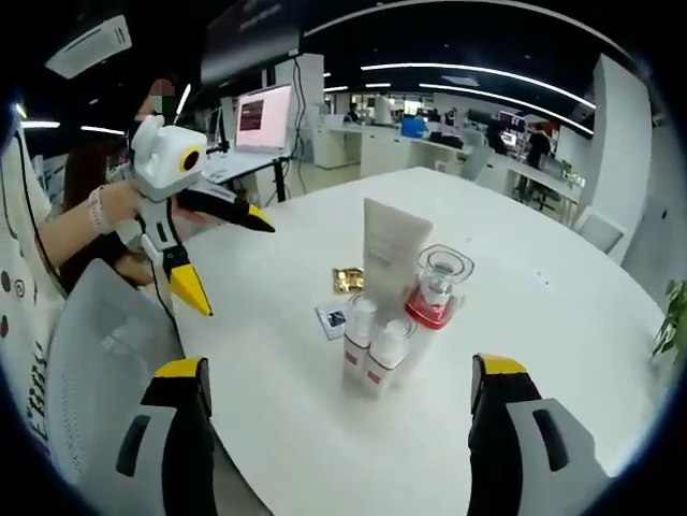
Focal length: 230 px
<question>Find the depth of the spot at <352, 405>. No need to be exact.</question>
<answer>~213 millimeters</answer>
<question>What's the depth of the spot at <509, 290> in this frame? No need to be exact.</question>
<answer>~343 millimeters</answer>
<question>Depth reading at the spot at <361, 425>? No need to be exact.</question>
<answer>~193 millimeters</answer>
<question>Range to the spot at <260, 99>? No need to be exact.</question>
<answer>~626 millimeters</answer>
<question>How far away from the viewer does the spot at <350, 329> sit? No need to be exact.</question>
<answer>~189 millimeters</answer>
